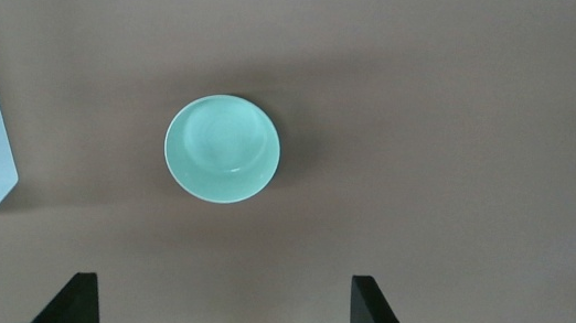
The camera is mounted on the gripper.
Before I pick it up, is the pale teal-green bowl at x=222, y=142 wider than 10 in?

no

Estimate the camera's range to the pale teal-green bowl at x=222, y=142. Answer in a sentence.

The pale teal-green bowl at x=222, y=142 appears at a camera distance of 0.501 m.

